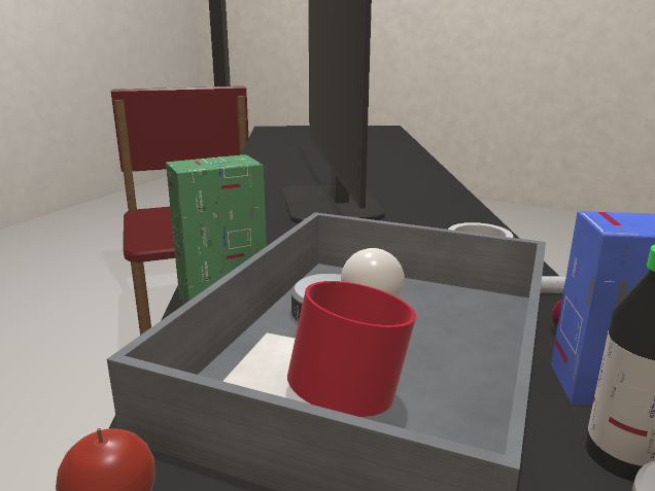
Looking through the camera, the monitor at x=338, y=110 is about 0.905 m away.
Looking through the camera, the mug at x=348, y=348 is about 0.408 m away.
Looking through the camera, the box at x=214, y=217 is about 0.616 m away.
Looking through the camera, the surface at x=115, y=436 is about 0.371 m away.
